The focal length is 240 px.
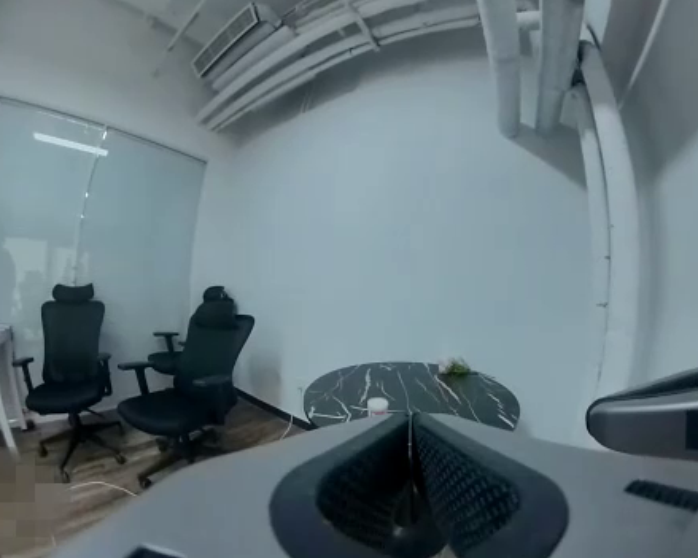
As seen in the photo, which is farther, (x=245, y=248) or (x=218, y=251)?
(x=218, y=251)

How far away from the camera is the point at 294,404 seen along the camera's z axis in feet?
6.189

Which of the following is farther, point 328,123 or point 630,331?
point 328,123

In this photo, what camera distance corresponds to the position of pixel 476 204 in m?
1.199

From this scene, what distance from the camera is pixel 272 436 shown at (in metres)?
1.730

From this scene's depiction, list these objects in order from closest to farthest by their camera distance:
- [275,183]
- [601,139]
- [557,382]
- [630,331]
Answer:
[630,331] → [601,139] → [557,382] → [275,183]

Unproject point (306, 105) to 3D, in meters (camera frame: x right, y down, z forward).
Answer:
(-0.487, -1.686, 2.163)

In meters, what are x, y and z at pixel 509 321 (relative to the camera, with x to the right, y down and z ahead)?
(0.816, 0.217, 1.039)

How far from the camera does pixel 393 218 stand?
148.4 centimetres

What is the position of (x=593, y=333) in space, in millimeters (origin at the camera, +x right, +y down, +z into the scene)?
(847, 182, 555)

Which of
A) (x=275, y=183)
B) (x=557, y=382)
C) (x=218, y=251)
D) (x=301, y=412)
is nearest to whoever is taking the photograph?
(x=557, y=382)

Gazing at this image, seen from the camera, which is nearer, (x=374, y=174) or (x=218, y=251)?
(x=374, y=174)

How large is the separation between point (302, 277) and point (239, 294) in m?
0.896

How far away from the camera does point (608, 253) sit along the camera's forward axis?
0.520 metres

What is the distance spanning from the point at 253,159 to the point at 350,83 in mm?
1264

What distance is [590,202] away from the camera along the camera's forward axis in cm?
63.4

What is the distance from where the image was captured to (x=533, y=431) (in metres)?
0.882

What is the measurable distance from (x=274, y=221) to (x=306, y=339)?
1.062m

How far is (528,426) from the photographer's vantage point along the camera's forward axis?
90.2cm

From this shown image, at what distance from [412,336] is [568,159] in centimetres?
138.3

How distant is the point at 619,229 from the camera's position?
0.429m

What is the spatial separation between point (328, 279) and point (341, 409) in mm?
1088

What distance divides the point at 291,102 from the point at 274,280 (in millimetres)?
1866
